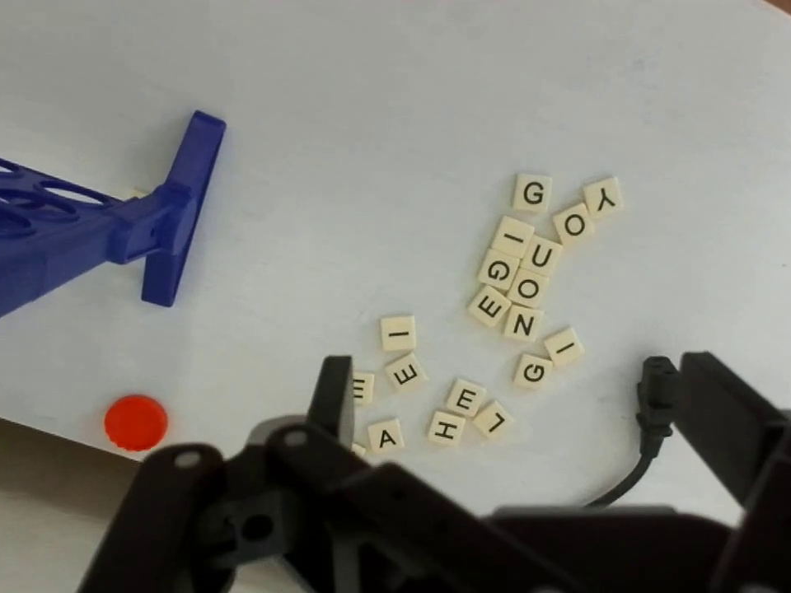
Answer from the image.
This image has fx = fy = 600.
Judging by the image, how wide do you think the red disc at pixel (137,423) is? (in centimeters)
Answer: 3.5 centimeters
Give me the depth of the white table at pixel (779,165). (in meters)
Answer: 0.324 meters
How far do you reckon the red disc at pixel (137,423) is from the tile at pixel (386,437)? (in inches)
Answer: 5.5 inches
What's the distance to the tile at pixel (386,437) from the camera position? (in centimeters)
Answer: 35.0 centimeters
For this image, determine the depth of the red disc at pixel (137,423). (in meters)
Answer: 0.335 meters
